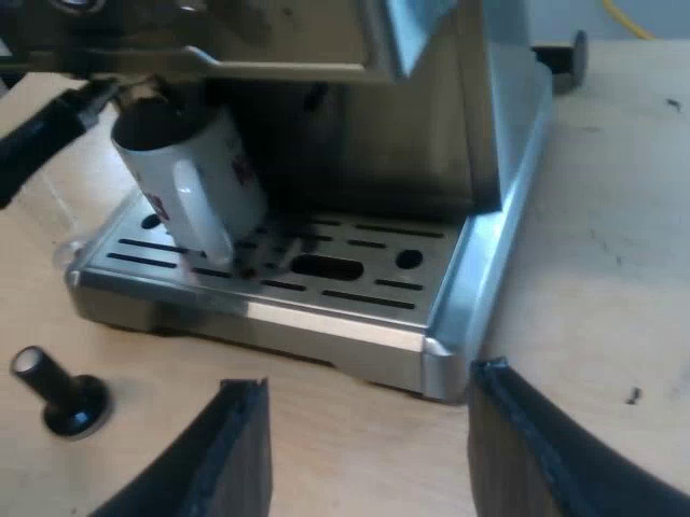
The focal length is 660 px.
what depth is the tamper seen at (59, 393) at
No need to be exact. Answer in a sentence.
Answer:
From where the picture was taken, the tamper seen at (59, 393) is about 46 centimetres away.
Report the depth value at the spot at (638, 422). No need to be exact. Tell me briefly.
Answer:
The depth of the spot at (638, 422) is 40 centimetres.
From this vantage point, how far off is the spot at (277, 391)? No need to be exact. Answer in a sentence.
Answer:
By my estimate, the spot at (277, 391) is 47 centimetres from the camera.
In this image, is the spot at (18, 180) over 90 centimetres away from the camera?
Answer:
Nope.
